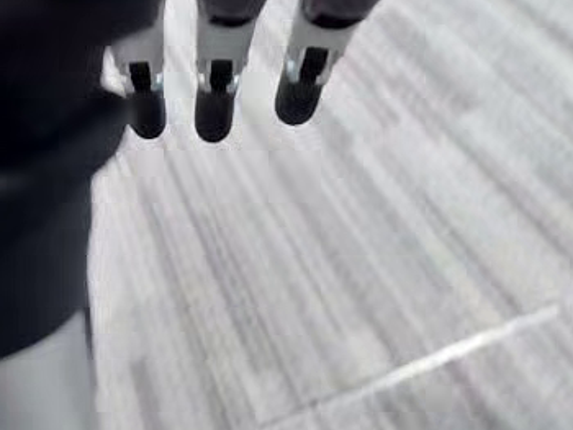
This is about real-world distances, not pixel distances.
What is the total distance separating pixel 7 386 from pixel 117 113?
0.031 meters

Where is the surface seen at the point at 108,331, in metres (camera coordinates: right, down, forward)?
(-0.195, 0.128, 0.524)

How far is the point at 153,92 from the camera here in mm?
127

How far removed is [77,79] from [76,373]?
0.034 metres

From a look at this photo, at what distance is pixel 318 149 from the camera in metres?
0.591

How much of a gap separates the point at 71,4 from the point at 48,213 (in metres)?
0.020

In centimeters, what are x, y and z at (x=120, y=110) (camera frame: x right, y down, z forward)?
(-1.8, -1.1, 5.2)

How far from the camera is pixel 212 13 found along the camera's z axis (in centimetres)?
13.4

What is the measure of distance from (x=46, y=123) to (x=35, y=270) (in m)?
0.015

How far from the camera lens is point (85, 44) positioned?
0.043 m

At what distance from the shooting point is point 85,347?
5.9cm

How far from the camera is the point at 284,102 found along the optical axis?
0.194m

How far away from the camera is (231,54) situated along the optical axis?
0.150 meters

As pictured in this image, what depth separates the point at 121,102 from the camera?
0.052 metres

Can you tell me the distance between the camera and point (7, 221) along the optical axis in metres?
0.042

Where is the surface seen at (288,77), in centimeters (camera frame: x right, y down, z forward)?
(0.0, -4.6, 16.7)
